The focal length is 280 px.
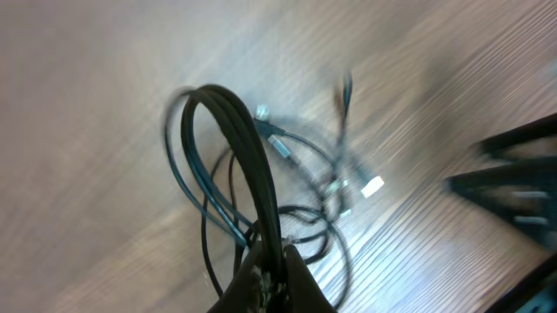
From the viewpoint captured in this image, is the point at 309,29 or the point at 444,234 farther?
the point at 444,234

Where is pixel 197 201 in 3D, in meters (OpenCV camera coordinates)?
(-0.093, 0.051, 0.324)

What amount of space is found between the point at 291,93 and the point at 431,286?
0.311 meters

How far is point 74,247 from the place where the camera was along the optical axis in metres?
0.311

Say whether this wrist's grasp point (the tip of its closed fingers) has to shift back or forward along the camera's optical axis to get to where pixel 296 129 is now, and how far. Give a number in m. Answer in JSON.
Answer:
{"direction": "forward", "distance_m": 0.235}

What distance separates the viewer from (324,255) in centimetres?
34.8

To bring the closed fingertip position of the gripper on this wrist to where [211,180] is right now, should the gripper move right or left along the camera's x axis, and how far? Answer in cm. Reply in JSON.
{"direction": "left", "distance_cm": 7.6}

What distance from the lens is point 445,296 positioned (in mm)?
373

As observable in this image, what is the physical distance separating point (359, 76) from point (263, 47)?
11.7cm

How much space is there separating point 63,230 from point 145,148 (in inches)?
5.06

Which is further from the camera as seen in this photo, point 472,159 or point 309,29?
point 472,159

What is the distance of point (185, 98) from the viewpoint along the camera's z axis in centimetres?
31.3

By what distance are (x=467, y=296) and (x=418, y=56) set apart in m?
0.324

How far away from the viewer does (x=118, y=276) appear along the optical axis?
0.320m

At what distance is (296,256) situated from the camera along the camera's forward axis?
0.081 metres

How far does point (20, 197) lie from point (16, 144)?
0.187 ft

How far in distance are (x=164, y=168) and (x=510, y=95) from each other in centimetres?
43.8

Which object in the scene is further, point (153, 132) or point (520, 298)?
point (520, 298)

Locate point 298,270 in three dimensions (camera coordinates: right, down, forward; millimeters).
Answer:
(5, 29, 71)

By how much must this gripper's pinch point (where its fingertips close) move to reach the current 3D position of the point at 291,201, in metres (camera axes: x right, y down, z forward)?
(0.016, 0.019, 0.242)

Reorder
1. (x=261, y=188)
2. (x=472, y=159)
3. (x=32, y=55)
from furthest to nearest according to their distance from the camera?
(x=472, y=159) > (x=32, y=55) > (x=261, y=188)

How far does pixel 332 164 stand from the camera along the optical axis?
1.113 feet

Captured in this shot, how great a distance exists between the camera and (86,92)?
0.300 meters

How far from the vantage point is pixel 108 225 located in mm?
314

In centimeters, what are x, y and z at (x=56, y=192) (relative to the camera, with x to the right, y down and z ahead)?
(-24.3, 3.9, 30.4)

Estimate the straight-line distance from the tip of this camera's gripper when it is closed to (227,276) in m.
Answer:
0.270

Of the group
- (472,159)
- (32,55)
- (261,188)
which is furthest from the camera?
(472,159)
